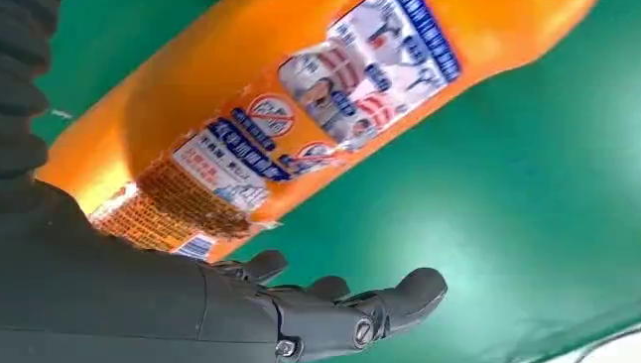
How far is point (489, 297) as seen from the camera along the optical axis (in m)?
0.44

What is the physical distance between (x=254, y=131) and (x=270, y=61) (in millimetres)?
24

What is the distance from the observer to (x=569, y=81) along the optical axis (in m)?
0.23

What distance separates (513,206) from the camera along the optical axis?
31.9 centimetres

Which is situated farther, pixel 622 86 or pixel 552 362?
pixel 552 362

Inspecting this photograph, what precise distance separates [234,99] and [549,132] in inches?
8.37

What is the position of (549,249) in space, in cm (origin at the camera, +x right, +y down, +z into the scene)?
(20.9, 6.2, 38.1)

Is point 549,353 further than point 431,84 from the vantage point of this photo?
Yes

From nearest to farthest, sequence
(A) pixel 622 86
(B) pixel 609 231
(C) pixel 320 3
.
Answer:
(C) pixel 320 3
(A) pixel 622 86
(B) pixel 609 231

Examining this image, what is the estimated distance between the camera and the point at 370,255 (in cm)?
33.4

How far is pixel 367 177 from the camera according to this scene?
10.35 inches

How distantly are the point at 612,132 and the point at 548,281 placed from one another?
8.47 inches

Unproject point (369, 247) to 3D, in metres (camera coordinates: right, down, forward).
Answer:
(0.038, 0.050, 0.326)

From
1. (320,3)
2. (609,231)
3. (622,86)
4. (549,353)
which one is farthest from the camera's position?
(549,353)

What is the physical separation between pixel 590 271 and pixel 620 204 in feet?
0.39

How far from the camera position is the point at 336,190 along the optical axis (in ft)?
0.88

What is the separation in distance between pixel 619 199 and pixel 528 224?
0.260ft

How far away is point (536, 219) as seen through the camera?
34.0cm

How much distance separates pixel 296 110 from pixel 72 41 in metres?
0.10

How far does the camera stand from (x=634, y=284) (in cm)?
48.4

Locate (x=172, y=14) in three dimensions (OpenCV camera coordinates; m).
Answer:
(-0.059, -0.067, 0.175)

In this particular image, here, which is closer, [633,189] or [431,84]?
[431,84]

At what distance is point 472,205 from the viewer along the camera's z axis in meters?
0.31
